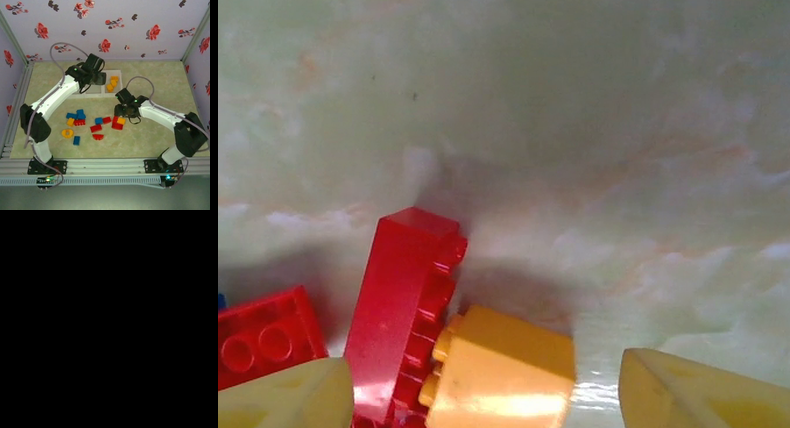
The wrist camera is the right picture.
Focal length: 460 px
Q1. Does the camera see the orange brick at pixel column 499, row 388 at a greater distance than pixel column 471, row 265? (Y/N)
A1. N.

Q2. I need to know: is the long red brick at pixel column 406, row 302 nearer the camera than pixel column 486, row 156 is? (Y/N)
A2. Y.

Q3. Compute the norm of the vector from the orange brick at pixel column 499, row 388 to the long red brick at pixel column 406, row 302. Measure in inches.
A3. Around 1.5 in.

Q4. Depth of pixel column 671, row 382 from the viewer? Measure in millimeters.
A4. 77 mm from the camera.

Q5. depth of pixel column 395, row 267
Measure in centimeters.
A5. I'd estimate 13.5 cm.

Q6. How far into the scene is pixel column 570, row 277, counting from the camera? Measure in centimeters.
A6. It's 16.1 cm away.

